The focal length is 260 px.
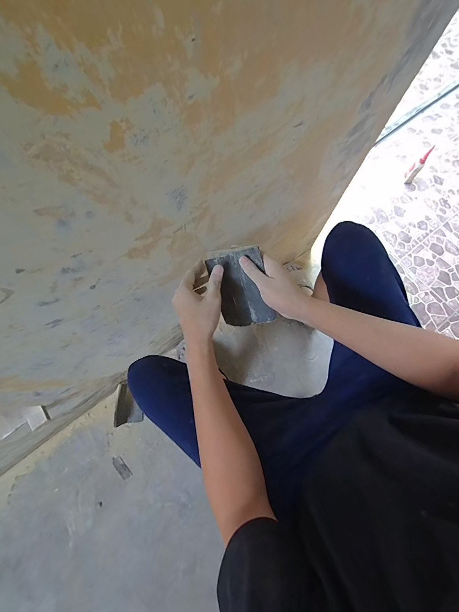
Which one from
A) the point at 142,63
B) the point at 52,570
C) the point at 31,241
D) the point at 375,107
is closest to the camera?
the point at 142,63

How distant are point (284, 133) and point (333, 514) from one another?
0.495m

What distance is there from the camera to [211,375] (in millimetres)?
392

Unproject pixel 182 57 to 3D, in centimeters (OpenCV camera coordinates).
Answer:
(-3.9, -20.7, 21.5)

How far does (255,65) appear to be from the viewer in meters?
0.263

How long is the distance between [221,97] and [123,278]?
0.273 m

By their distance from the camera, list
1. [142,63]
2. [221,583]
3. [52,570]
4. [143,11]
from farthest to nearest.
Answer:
[52,570]
[221,583]
[142,63]
[143,11]

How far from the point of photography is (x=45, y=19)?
152 mm

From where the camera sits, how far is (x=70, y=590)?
773 mm

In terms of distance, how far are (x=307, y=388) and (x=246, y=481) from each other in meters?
0.628

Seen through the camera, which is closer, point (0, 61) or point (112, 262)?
point (0, 61)

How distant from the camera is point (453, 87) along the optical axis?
1548 mm

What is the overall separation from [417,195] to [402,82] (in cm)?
98.1

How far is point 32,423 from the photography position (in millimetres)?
583

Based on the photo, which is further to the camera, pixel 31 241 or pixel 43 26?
pixel 31 241

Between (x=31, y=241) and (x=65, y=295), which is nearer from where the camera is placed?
(x=31, y=241)

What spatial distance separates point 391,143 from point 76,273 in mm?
1722

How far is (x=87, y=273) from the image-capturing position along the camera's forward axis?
1.130 ft

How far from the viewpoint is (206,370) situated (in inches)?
15.30

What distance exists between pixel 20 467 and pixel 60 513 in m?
0.200

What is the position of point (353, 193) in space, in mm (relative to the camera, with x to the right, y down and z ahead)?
(619, -560, 1286)

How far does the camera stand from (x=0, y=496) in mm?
825

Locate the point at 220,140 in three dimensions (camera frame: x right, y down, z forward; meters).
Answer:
(-0.010, -0.199, 0.311)
